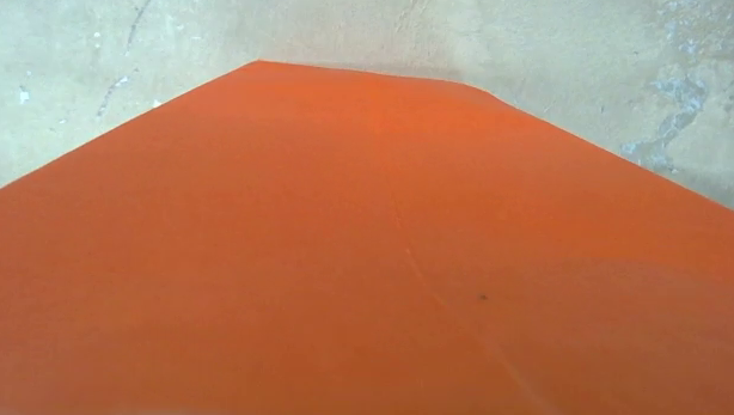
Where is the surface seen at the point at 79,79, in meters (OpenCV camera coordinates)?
(-0.151, -0.067, 0.268)

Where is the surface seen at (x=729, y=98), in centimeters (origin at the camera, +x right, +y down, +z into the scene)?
(19.4, -5.8, 28.3)

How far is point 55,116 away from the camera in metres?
0.274

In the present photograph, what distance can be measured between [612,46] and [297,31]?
16.2 cm

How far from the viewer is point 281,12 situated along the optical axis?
0.853 ft

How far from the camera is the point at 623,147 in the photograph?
0.953ft

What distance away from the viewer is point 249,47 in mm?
265

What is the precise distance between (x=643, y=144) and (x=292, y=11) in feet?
0.664

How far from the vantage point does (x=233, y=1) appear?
258 mm

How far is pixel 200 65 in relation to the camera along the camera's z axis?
26.7 centimetres

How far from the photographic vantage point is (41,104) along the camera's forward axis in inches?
10.69

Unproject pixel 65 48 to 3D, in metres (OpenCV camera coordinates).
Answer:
(-0.156, -0.082, 0.262)

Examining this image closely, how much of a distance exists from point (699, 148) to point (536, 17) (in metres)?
0.121

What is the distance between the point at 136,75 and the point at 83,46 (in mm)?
30

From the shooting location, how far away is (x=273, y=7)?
25.9 centimetres

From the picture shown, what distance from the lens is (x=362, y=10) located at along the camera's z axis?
26.1 centimetres

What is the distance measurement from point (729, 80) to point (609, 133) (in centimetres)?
6.6

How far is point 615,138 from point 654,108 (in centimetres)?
2.5
